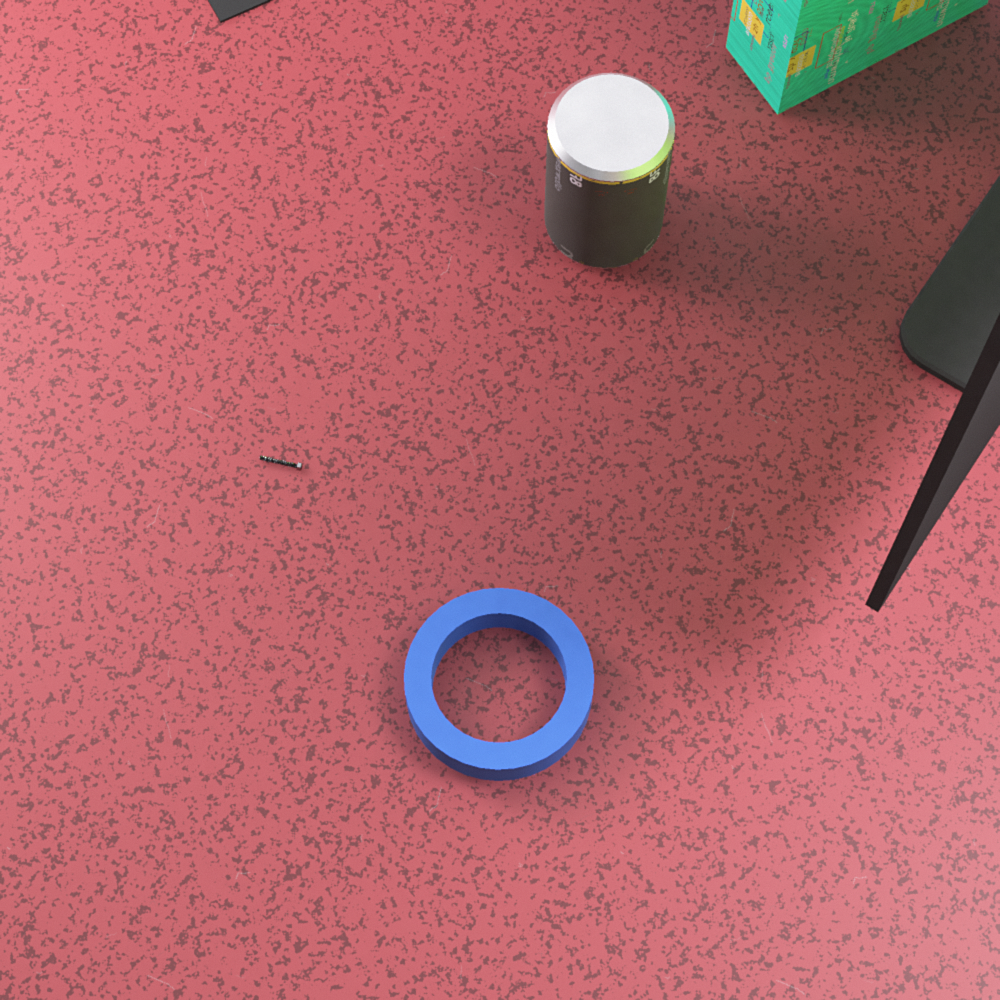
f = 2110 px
The vector from the can at (x=607, y=169) to point (x=425, y=659) has a length of 0.30 m.
The direct distance between point (x=395, y=715) and point (x=481, y=626) works out to 0.07 m.
Point (x=896, y=41) lies at roughly 1.36 m from the camera.
The picture puts point (x=682, y=831) at a depth of 1.17 m.
A string stretched from point (x=409, y=678) to point (x=896, y=41) would measure 0.53 m.
